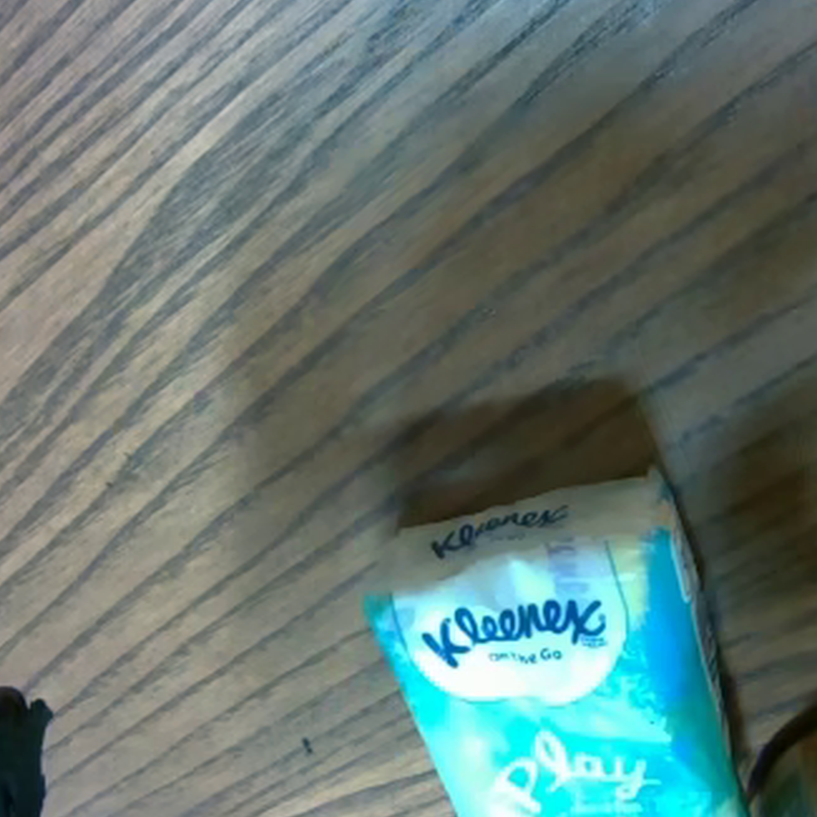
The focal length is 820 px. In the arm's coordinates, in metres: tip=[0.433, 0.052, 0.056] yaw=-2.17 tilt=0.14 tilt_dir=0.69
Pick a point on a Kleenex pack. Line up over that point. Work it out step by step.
Kleenex pack: pixel (534, 612)
Where the gripper would land: (499, 568)
Gap right in the image ≈ 0.006 m
Gap up in the image ≈ -0.005 m
Image right, in the arm's axes = (cos(yaw), sin(yaw)) = (cos(-2.17), sin(-2.17)) = (-0.564, -0.826)
Image up, in the arm's axes = (-sin(yaw), cos(yaw)) = (0.826, -0.564)
Move = gap right * image right + gap up * image up = 0.006 * (-0.564, -0.826) + (-0.005) * (0.826, -0.564) = (-0.008, -0.002) m
Goal = tip + move = (0.433, 0.052) + (-0.008, -0.002) = (0.425, 0.050) m
Distance to move = sqrt((-0.008)^2 + (-0.002)^2) = 0.008 m
Lined up before moving (within 0.02 m)? 0.008 < 0.02, so yes
